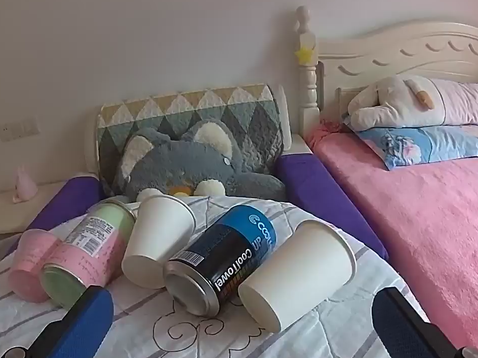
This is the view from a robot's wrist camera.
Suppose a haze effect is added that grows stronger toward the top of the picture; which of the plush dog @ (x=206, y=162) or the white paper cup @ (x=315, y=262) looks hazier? The plush dog.
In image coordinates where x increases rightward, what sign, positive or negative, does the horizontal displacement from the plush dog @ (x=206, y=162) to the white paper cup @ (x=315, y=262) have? Positive.
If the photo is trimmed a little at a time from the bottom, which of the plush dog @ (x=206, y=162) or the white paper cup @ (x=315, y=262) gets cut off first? The white paper cup.
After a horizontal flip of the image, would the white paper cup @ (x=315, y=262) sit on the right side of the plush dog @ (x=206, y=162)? No.
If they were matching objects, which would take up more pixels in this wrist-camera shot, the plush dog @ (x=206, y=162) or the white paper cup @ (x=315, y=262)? The white paper cup.
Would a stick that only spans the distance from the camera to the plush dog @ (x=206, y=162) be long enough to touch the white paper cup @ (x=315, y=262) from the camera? Yes.
